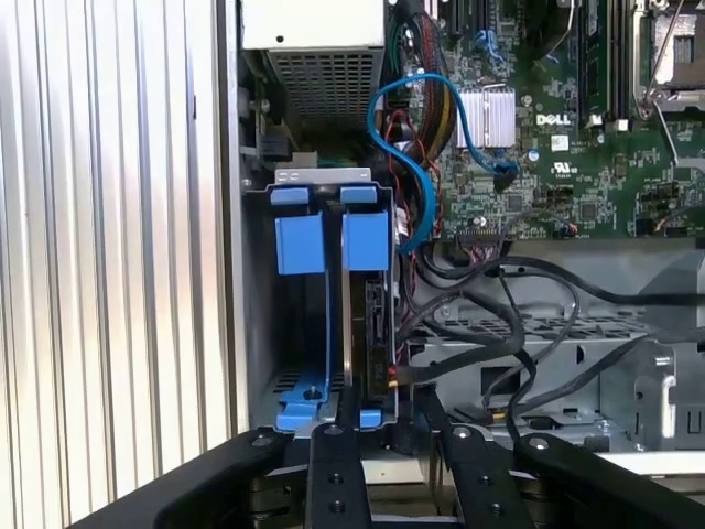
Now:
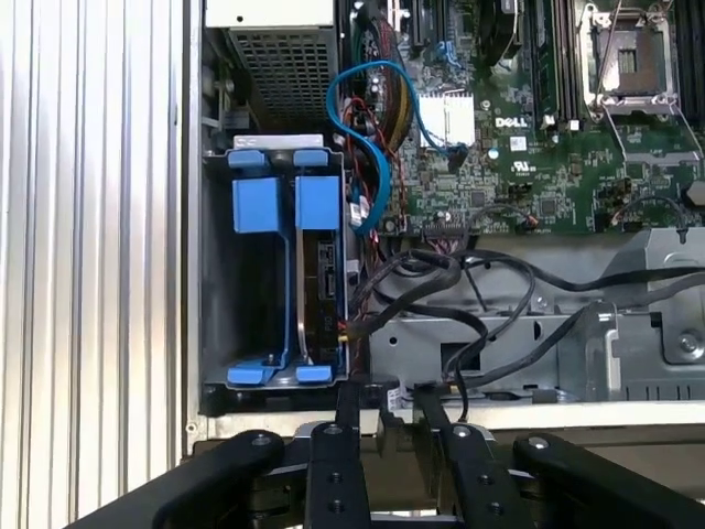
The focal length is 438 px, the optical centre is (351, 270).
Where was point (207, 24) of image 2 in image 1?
[244, 46]
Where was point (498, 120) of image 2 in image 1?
[539, 117]
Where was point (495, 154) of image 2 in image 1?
[535, 156]
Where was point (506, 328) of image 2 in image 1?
[548, 353]
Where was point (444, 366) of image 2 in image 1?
[485, 392]
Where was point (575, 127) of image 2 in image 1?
[624, 127]
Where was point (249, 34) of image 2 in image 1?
[289, 55]
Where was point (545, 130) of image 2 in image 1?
[590, 129]
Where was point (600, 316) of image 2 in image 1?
[657, 360]
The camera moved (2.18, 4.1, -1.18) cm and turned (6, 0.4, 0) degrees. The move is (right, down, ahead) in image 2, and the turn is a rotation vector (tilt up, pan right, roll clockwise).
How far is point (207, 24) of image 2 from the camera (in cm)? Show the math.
In image 1: (244, 46)
Lens distortion: small
Corrected for the turn = (244, 46) rotated by (-6, -0.4, 0) degrees = (246, 101)
Parallax in y = 101 - 24 = 77 px
Pixels from centre = 101 - 270 = -169 px
Depth = (focal length * move down - pixels from centre * move ahead) / parallax = (438 * 4.1 - (-169) * (-1.18)) / 77 = (1795.8 - 199.42) / 77 = 1596.38 / 77 = 20.7 cm
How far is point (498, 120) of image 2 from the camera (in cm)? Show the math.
In image 1: (539, 117)
Lens distortion: small
Corrected for the turn = (539, 117) rotated by (-6, -0.4, 0) degrees = (530, 167)
Parallax in y = 167 - 120 = 47 px
Pixels from centre = 167 - 270 = -103 px
Depth = (focal length * move down - pixels from centre * move ahead) / parallax = (438 * 4.1 - (-103) * (-1.18)) / 47 = (1795.8 - 121.54) / 47 = 1674.26 / 47 = 35.6 cm
